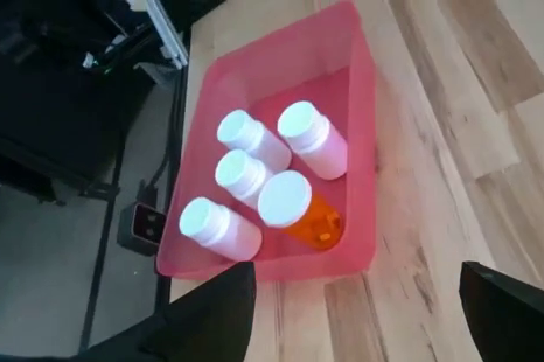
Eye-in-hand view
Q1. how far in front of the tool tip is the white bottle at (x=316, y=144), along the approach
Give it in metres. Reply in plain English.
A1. The along-axis distance from the fingertips to the white bottle at (x=316, y=144) works out to 0.219 metres.

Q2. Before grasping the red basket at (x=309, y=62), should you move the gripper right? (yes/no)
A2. No.

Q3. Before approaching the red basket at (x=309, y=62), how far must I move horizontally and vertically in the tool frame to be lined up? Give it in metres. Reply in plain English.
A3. To center the red basket at (x=309, y=62) on the tool axis, the gripper moves 0.031 metres to the left and 0.062 metres up.

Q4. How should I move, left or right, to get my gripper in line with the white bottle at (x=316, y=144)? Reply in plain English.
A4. Relative to the end effector, the white bottle at (x=316, y=144) falls on the left.

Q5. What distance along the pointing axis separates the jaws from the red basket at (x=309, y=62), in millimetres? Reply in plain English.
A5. Projected onto the approach axis, the distance from the fingertips to the red basket at (x=309, y=62) comes to 351 millimetres.

